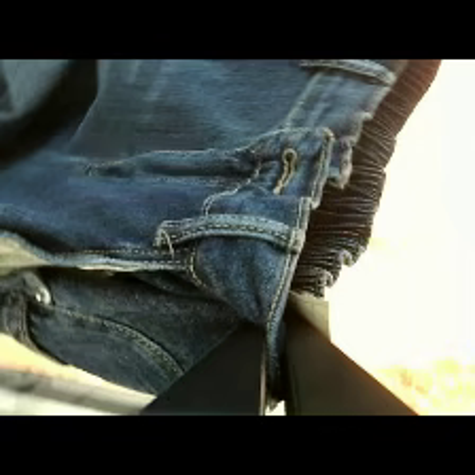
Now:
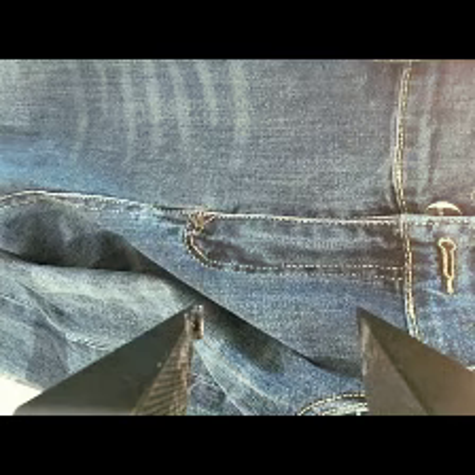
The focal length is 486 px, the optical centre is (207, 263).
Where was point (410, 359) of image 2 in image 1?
on the gripper
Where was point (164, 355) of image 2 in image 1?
on the gripper
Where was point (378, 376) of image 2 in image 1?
on the gripper
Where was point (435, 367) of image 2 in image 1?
on the gripper
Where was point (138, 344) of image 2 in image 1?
on the gripper
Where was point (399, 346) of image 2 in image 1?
on the gripper
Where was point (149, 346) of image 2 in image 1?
on the gripper
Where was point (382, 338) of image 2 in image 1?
on the gripper
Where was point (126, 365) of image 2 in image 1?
on the gripper
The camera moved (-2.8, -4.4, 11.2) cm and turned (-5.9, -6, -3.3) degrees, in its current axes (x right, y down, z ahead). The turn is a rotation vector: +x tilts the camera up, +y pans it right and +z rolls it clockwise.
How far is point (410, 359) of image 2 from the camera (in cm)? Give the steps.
Match in image 1: it moves with the camera, so can't triangulate
Depth ≈ 12.2 cm
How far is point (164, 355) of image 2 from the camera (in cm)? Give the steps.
Match in image 1: it moves with the camera, so can't triangulate
Depth ≈ 12.4 cm
